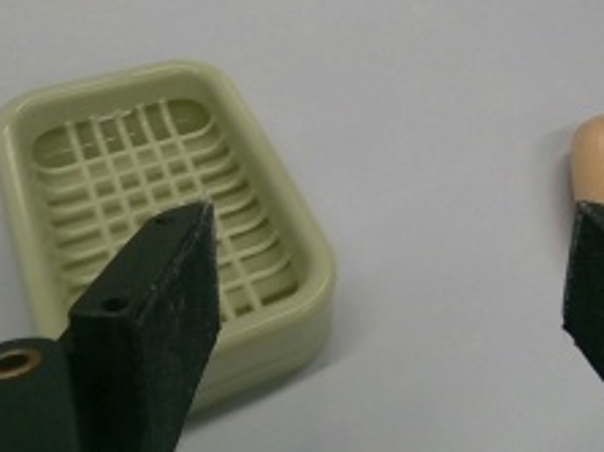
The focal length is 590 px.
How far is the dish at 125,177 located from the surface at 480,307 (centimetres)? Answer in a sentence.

The straight-line distance between the dish at 125,177 and the surface at 480,307 is 13.6 centimetres.

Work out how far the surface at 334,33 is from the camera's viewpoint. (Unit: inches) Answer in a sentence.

The distance between the lens and the surface at 334,33 is 11.8 inches.

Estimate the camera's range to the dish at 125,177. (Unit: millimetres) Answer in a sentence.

Seen from the camera, the dish at 125,177 lies at a depth of 216 millimetres.

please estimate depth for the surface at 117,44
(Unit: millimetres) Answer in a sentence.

Along the camera's viewing axis, the surface at 117,44 is 283 millimetres out.

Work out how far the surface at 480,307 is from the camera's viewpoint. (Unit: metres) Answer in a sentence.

The surface at 480,307 appears at a camera distance of 0.207 metres.

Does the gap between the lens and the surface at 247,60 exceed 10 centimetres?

yes

